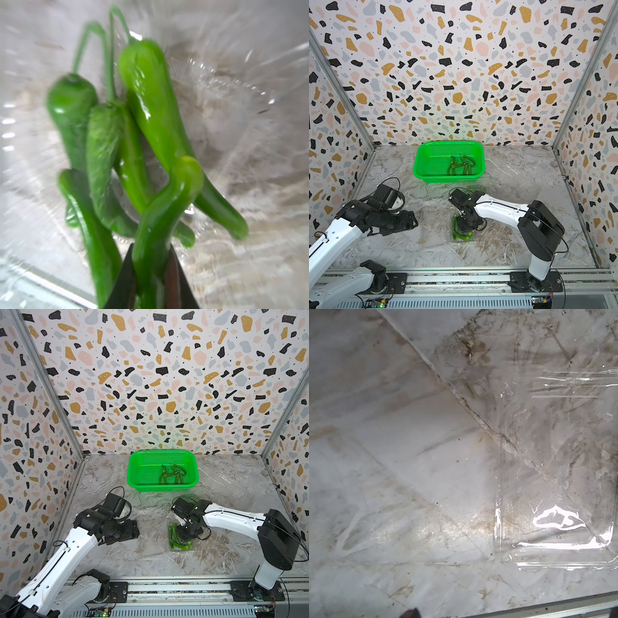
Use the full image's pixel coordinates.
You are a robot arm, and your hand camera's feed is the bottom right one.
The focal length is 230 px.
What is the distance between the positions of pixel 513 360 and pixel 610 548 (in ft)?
0.749

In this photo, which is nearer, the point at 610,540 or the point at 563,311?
the point at 563,311

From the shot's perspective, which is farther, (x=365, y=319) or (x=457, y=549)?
(x=457, y=549)

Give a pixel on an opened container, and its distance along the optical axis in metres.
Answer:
[562,474], 0.225 metres

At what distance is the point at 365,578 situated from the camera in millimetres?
225

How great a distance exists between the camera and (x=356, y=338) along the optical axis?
0.652 ft

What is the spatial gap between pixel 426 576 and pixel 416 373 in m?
0.170

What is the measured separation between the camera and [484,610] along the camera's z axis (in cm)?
24.1

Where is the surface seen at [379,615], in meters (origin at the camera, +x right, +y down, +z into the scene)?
(-0.077, 0.135, 0.232)

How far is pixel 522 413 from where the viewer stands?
0.701 feet

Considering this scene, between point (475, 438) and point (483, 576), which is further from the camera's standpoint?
point (483, 576)

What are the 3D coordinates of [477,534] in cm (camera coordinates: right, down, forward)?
(1.5, 6.7, 22.7)

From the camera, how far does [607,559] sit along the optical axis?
0.246m

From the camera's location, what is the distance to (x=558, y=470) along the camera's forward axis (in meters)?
0.224

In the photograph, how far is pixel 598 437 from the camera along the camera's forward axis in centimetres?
22.3

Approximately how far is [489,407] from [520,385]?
35mm

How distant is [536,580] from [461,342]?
9.20 inches

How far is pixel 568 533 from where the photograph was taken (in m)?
0.236
